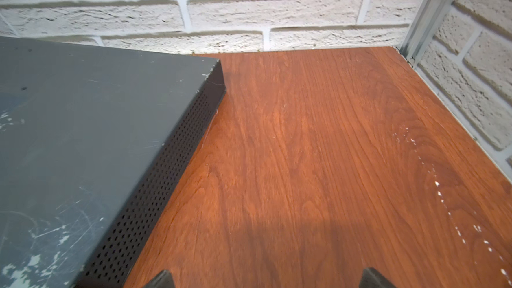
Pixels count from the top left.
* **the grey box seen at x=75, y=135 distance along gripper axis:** 10 centimetres
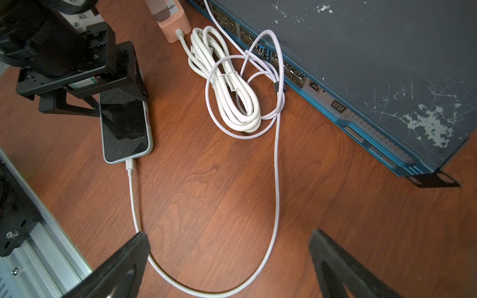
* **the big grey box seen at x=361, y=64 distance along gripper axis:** 15 centimetres
